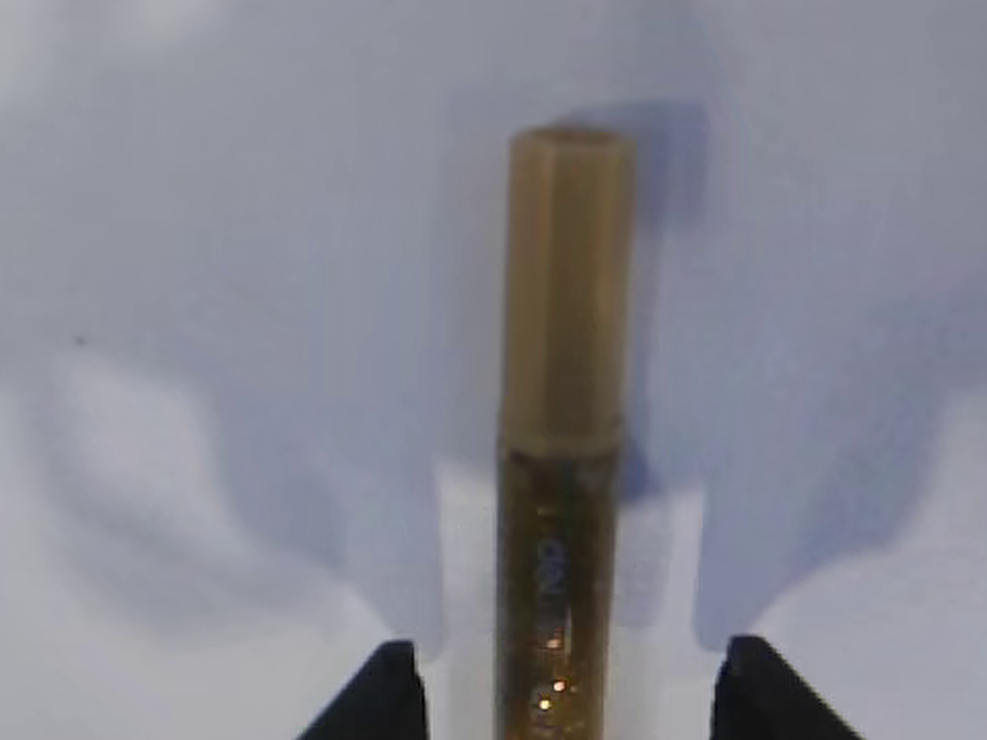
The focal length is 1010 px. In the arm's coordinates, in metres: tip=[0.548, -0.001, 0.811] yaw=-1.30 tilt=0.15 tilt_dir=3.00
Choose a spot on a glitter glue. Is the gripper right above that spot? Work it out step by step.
Glitter glue: at (555, 621)
Where the gripper would land: (566, 653)
Gap right in the image ≈ -0.002 m
Gap up in the image ≈ 0.005 m
Image right, in the arm's axes = (cos(yaw), sin(yaw)) = (cos(-1.30), sin(-1.30)) = (0.267, -0.964)
Image up, in the arm's axes = (-sin(yaw), cos(yaw)) = (0.964, 0.267)
Move = gap right × image right + gap up × image up = -0.002 × (0.267, -0.964) + 0.005 × (0.964, 0.267) = (0.004, 0.003) m
Target = tip + move = (0.548, -0.001) + (0.004, 0.003) = (0.552, 0.002) m
Distance to move = √(0.004² + 0.003²) = 0.005 m
Lined up (within 0.02 m)? 0.005 < 0.02, so yes
